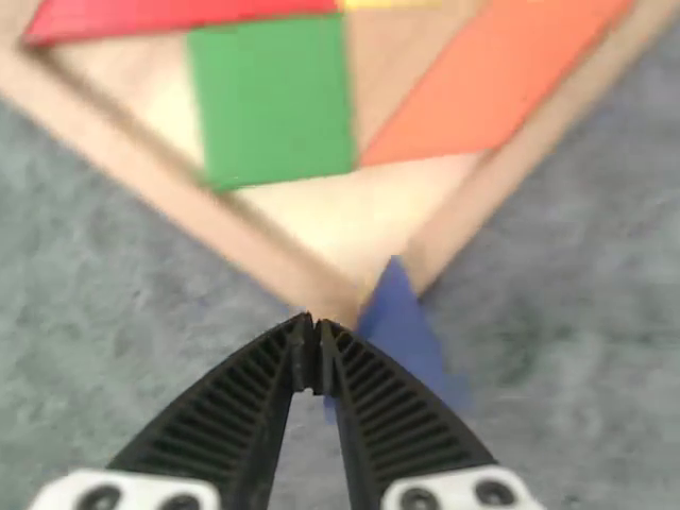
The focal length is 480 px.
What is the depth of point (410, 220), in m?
0.130
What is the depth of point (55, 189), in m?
0.123
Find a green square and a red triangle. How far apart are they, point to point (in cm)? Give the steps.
Green square: pixel (272, 89), depth ≈ 11.5 cm
Red triangle: pixel (62, 20), depth ≈ 10.6 cm
Gap in the image plane ≈ 4.7 cm
Depth gap = 11.5 − 10.6 = 0.9 cm
Distance = √(gap in the image plane² + depth gap²) = √(4.7² + 0.9²) = 4.8 cm
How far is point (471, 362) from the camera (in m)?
0.146
